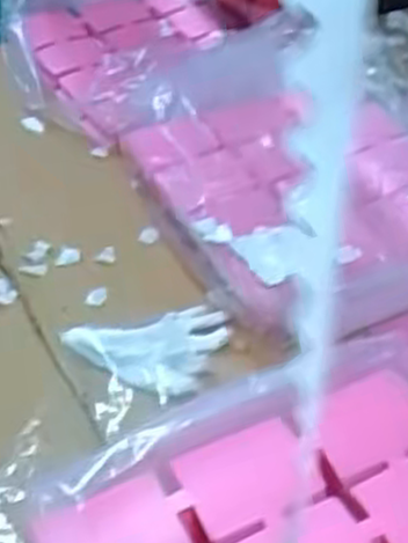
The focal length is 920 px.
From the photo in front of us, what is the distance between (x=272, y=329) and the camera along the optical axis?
89.8 centimetres

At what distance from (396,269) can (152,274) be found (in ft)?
0.838

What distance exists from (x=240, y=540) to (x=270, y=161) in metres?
0.482

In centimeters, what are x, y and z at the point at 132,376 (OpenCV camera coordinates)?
(-6.4, 9.5, 84.8)

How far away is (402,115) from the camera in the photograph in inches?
44.04

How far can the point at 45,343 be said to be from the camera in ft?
2.982

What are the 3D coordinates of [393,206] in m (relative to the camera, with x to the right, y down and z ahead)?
(0.207, -0.071, 0.987)

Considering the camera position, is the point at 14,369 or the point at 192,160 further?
the point at 192,160

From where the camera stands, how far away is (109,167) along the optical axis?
3.739 ft

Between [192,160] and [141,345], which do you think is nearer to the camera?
[141,345]

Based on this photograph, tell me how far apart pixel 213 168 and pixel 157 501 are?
480mm

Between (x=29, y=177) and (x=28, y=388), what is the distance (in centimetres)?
35.4

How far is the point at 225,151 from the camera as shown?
105.0 cm

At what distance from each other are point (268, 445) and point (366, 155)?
18.99 inches

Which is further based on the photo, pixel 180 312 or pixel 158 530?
pixel 180 312

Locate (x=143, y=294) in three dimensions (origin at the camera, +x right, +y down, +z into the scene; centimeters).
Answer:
(-6.1, 2.3, 94.6)

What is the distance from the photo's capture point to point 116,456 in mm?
657

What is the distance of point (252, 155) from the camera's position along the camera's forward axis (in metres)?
1.024

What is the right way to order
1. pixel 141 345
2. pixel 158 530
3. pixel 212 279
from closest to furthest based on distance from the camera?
pixel 158 530 → pixel 141 345 → pixel 212 279

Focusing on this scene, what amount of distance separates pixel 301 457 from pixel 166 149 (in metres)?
0.471

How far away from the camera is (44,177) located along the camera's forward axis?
114.5cm

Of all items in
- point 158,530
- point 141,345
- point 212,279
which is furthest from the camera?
point 212,279

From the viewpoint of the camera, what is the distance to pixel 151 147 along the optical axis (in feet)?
3.417
